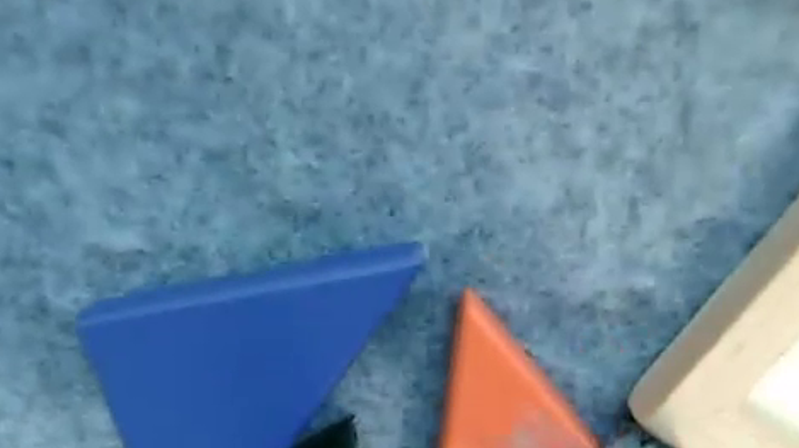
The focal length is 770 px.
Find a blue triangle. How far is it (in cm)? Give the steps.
Position in the image: (215, 368)
Endpoints: (117, 425), (391, 311)
Apparent size = √((391 - 117)² + (425 - 311)²) = 297 px
Physical size ≈ 4.4 cm
Distance = focal length × physical size / apparent size = 770 × 4.4 / 297 = 11.4 cm
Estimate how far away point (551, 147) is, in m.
0.101
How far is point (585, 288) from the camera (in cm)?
10.9
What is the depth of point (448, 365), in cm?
11.3
